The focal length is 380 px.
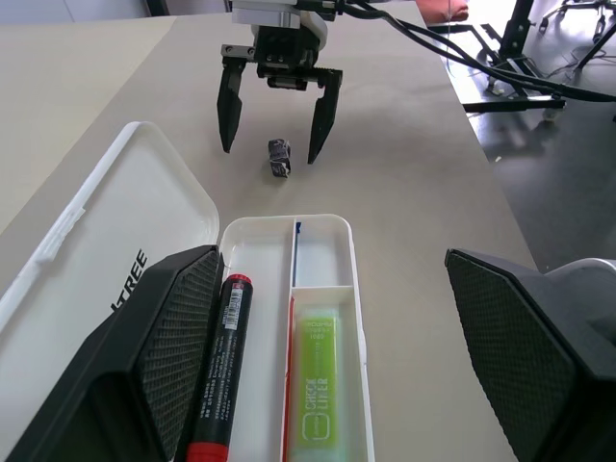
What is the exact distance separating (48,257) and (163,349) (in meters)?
0.100

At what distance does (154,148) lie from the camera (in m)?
0.214

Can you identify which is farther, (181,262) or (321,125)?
(321,125)

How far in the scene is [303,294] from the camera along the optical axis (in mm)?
232

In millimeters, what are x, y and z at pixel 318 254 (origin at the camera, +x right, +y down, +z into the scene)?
(9, 16, 275)

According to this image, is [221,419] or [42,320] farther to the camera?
[221,419]

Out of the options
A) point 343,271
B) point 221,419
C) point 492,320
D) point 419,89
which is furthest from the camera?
point 419,89

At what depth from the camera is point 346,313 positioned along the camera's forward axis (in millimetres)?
230

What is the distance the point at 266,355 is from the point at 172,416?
0.165 metres

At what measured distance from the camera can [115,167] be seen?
0.182m

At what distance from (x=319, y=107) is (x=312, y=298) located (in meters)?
0.165

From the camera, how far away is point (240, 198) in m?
0.335

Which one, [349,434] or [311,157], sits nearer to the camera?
[349,434]

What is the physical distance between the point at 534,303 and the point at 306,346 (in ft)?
0.512

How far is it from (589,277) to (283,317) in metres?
0.277

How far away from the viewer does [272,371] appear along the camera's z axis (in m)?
0.222

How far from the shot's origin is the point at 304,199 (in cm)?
32.7

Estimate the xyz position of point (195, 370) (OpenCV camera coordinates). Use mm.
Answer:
(-24, 30, 82)

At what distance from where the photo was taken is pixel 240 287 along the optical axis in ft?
0.714

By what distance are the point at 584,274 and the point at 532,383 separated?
33.9cm

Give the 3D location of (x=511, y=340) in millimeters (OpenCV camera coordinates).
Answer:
(39, 20, 70)

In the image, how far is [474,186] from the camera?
32.4cm

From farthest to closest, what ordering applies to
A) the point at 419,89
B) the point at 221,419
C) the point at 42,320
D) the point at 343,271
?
1. the point at 419,89
2. the point at 343,271
3. the point at 221,419
4. the point at 42,320
